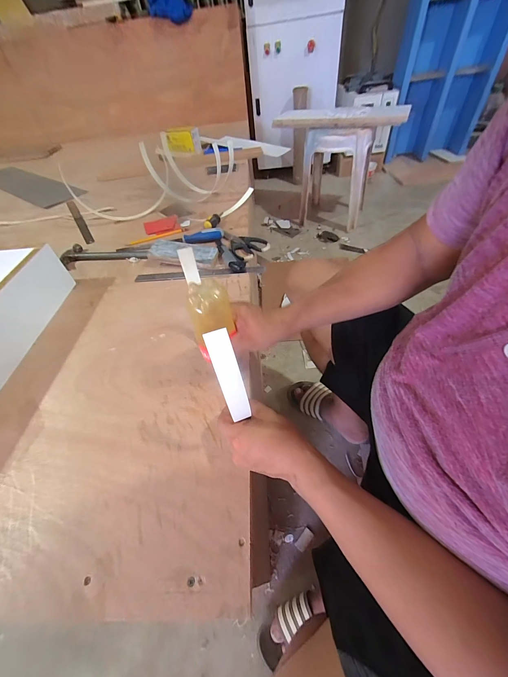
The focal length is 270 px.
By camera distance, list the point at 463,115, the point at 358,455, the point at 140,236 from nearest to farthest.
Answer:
the point at 358,455
the point at 140,236
the point at 463,115

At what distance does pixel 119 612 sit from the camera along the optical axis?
11.23 inches

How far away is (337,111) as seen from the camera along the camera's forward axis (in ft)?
3.906

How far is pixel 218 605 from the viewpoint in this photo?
0.287m

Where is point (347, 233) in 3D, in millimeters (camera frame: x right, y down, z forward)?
(469, -527, 1366)

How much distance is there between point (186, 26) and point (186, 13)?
0.039 m

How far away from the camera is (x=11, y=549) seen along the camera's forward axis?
1.103 feet

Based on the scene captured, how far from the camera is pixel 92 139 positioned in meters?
1.538

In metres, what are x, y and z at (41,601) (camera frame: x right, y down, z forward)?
(-0.234, 0.290, 0.300)

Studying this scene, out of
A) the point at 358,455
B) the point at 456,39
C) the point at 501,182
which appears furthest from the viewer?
the point at 456,39

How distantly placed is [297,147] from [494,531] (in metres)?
1.930

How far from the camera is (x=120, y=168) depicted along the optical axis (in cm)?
121.9

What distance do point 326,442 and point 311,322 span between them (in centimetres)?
46.3

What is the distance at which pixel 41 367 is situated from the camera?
0.527 meters

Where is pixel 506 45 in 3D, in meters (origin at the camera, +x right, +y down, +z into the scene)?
(1.334, -1.549, 1.436)

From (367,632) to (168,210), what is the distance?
1027 mm

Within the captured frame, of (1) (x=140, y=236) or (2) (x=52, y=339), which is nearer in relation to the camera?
(2) (x=52, y=339)

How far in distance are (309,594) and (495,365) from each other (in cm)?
57.2

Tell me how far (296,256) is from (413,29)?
1.319m

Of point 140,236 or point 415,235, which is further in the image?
point 140,236

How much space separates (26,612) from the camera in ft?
0.968

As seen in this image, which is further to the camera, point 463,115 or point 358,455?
point 463,115

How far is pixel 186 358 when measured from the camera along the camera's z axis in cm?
50.4
